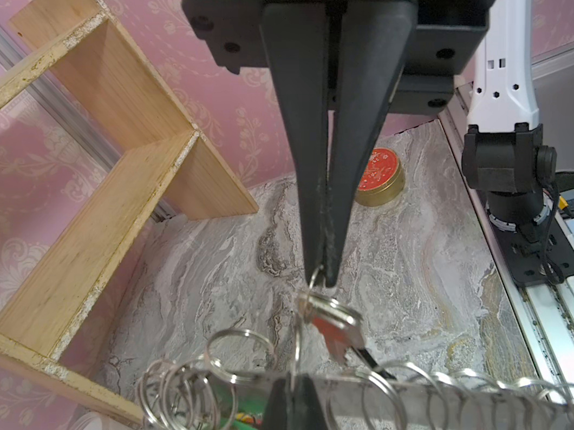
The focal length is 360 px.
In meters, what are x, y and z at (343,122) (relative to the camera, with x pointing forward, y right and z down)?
(0.105, 0.016, -0.025)

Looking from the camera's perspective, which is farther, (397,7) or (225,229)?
(225,229)

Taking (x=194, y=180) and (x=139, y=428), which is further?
(x=194, y=180)

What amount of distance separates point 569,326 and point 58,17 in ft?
2.493

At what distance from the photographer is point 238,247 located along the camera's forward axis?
72.8 cm

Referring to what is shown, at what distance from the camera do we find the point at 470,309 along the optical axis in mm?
445

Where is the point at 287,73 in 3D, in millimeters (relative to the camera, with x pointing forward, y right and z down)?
(105, 0, -39)

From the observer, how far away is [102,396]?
47.9 cm

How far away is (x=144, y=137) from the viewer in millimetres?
690

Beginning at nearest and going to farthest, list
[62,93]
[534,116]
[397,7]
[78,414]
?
1. [397,7]
2. [534,116]
3. [78,414]
4. [62,93]

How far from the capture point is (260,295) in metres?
0.625

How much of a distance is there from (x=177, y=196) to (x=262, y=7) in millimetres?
747

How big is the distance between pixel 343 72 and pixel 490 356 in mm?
409

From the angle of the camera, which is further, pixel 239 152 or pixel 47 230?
pixel 239 152

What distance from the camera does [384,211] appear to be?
60.4cm

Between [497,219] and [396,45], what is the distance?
450 millimetres

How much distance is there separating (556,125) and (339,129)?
594 millimetres

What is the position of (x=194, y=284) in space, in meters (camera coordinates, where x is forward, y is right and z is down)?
(0.727, -0.180, 0.125)

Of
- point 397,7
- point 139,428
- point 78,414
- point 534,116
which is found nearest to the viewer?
point 397,7

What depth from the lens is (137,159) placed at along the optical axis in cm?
67.7

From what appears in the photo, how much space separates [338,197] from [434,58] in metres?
0.069

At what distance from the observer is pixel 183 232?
0.866 m

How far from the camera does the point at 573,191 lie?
0.462 m
